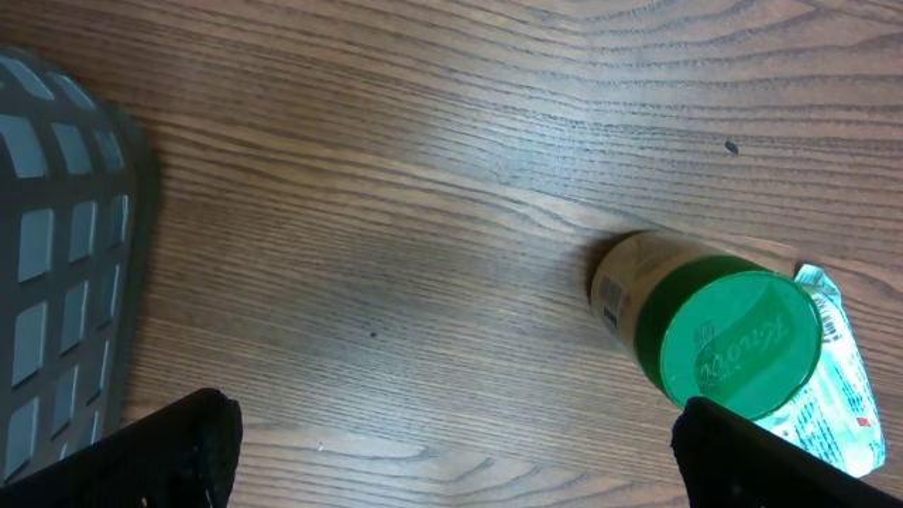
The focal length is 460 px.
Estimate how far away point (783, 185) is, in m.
0.249
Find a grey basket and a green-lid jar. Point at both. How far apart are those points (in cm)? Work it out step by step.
Grey basket: pixel (67, 153), depth ≈ 15.4 cm
Green-lid jar: pixel (713, 319), depth ≈ 17.5 cm
Difference in the image plane ≈ 23.9 cm
Depth difference = 17.5 - 15.4 = 2.1 cm
Distance = √(difference in the image plane² + depth difference²) = √(23.9² + 2.1²) = 24.0 cm
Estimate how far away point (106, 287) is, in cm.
19.2
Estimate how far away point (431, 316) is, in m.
0.257
